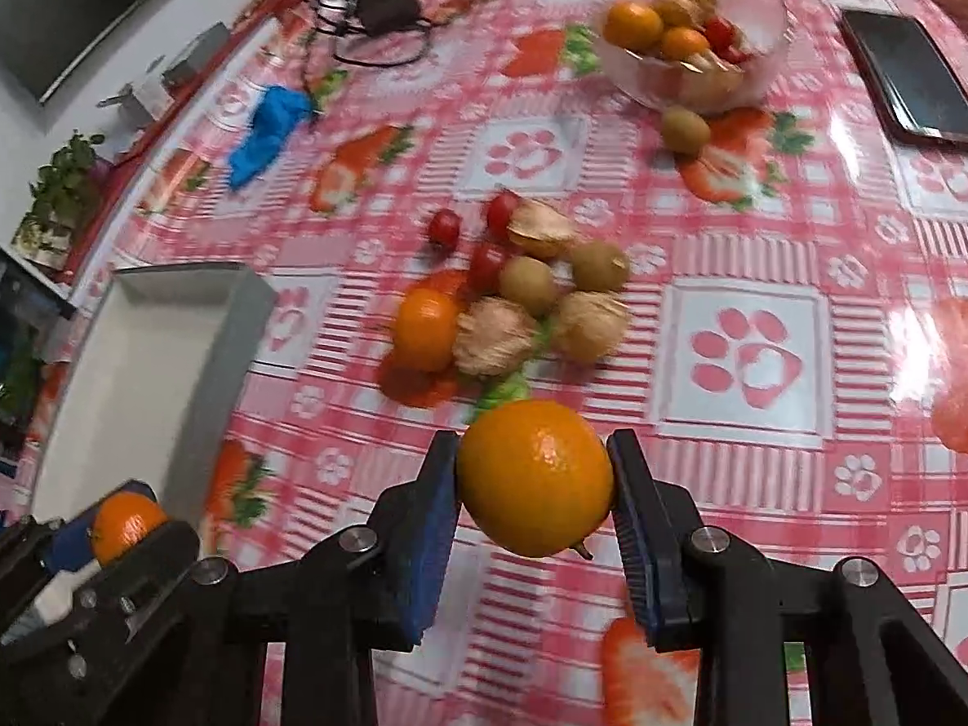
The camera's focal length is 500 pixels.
Does the orange at (536, 480) have a width larger than 0.06 metres?
[a] No [b] Yes
[a] No

